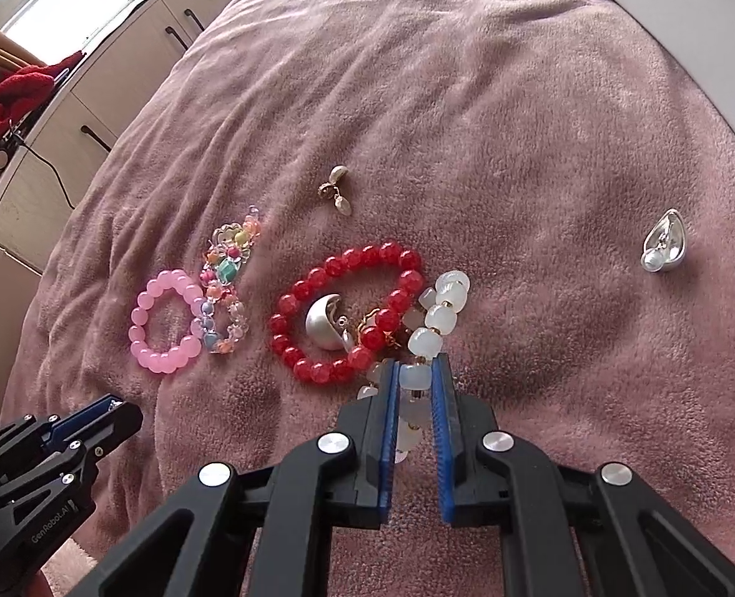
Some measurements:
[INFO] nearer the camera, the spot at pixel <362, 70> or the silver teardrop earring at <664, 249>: The silver teardrop earring at <664, 249>.
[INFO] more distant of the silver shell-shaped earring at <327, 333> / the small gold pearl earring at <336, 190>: The small gold pearl earring.
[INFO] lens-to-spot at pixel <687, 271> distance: 0.11 metres.
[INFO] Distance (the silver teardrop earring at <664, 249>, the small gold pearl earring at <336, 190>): 0.16 metres.
